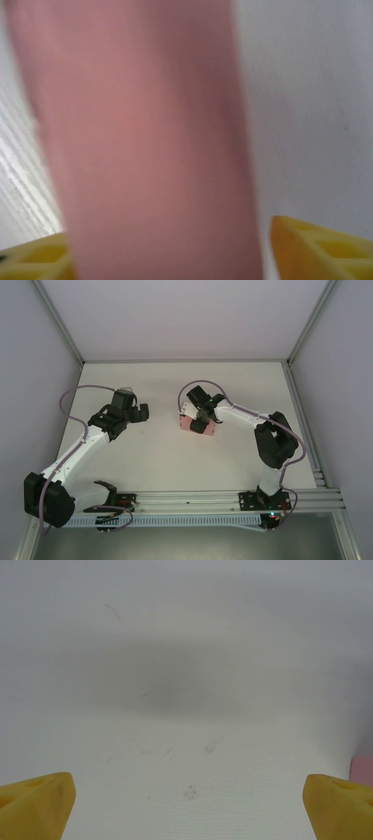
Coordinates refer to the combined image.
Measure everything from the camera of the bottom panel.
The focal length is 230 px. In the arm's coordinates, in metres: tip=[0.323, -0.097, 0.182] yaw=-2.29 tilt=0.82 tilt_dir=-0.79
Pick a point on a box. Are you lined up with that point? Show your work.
Box: pixel (362, 767)
Spot straight below the gripper: (176, 785)
Offset right in the picture ≈ 0.214 m
Offset up in the picture ≈ 0.020 m
Picture right, in the arm's axes = (cos(yaw), sin(yaw)) = (cos(-2.29), sin(-2.29)) = (-0.659, -0.752)
Picture up, in the arm's axes = (-sin(yaw), cos(yaw)) = (0.752, -0.659)
Move = offset right * picture right + offset up * picture up = 0.214 * (-0.659, -0.752) + 0.020 * (0.752, -0.659) = (-0.126, -0.174) m
New position = tip + move = (0.323, -0.097) + (-0.126, -0.174) = (0.197, -0.271) m
Distance to move = sqrt((-0.126)^2 + (-0.174)^2) = 0.215 m
Lined up (within 0.02 m)? 0.215 >= 0.02, so no
